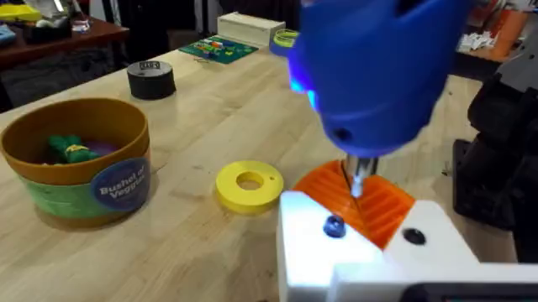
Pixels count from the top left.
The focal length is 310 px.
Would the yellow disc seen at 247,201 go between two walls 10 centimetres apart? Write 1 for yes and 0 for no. 1
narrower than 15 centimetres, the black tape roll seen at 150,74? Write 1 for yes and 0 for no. 1
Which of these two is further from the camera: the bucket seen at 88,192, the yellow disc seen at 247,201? The yellow disc.
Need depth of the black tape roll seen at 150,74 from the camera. 57.9 centimetres.
